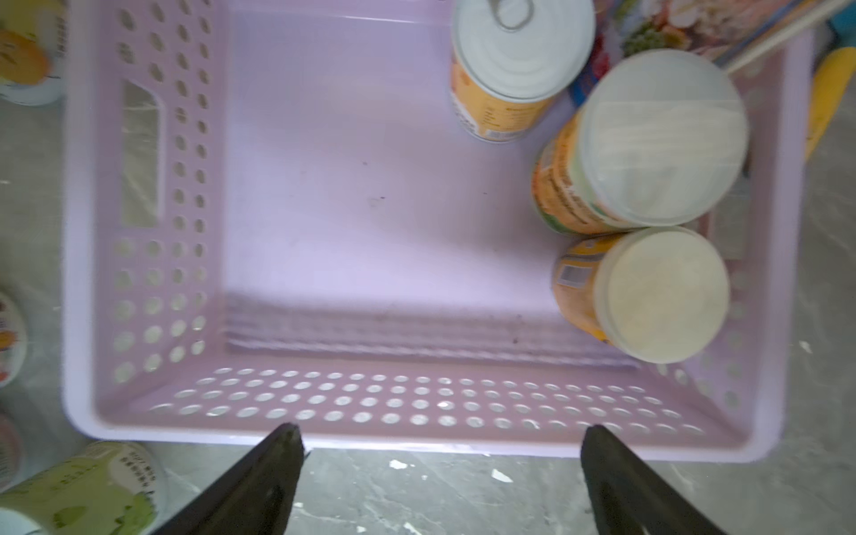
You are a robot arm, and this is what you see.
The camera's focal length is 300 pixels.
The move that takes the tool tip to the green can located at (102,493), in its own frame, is 213 millimeters left, 117 millimeters down and 47 millimeters forward.
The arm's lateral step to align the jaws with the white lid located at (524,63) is 45 millimeters right.
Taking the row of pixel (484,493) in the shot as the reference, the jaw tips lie above it.
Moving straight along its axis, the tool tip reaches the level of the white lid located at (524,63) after 126 millimeters.
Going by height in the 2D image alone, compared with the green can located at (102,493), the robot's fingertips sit higher.
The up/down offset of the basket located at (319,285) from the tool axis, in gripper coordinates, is 21 millimeters down.
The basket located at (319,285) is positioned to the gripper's left.
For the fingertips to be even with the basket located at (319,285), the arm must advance 130 millimeters.
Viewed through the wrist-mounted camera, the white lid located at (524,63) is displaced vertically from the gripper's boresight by 107 millimeters up.
